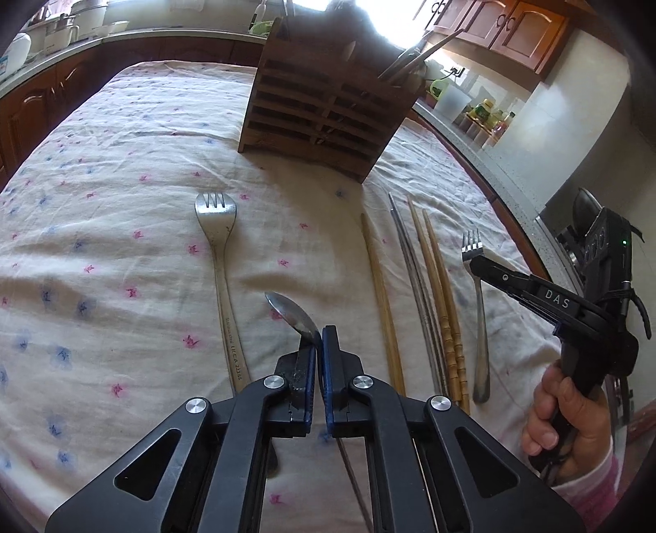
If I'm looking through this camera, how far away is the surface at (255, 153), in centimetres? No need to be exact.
About 22 cm.
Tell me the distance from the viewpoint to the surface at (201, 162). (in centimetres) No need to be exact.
About 19 cm.
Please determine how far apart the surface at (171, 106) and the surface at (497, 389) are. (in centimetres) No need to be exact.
About 47 cm.
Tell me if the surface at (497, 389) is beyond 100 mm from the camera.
Yes.
